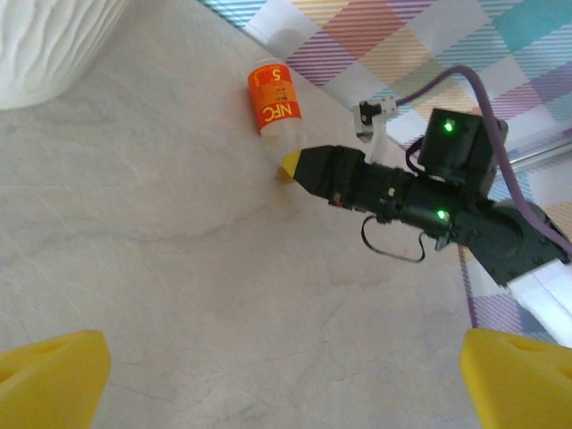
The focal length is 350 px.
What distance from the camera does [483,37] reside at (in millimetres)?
533

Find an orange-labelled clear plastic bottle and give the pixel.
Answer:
(274,100)

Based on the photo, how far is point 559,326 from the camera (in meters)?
0.29

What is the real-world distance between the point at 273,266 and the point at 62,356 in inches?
13.89

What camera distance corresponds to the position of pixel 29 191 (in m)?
0.28

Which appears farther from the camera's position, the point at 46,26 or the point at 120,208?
the point at 120,208

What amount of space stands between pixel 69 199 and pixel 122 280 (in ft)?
0.27

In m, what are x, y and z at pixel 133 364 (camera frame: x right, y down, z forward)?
(-0.122, 0.123, 0.289)

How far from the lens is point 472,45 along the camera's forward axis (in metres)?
0.55

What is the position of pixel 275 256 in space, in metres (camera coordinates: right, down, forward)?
(-0.006, 0.051, 0.431)

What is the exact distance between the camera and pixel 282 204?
46.6 cm

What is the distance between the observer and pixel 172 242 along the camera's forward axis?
0.34 m

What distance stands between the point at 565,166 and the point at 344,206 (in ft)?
2.25

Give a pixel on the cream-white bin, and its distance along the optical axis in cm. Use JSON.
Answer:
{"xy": [45, 45], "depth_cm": 22.7}

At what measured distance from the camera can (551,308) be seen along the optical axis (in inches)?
11.64

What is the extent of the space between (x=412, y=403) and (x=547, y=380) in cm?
55.3

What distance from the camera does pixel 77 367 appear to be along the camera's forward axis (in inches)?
3.17

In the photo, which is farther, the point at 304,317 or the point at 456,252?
the point at 456,252

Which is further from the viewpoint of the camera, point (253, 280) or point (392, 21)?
point (392, 21)
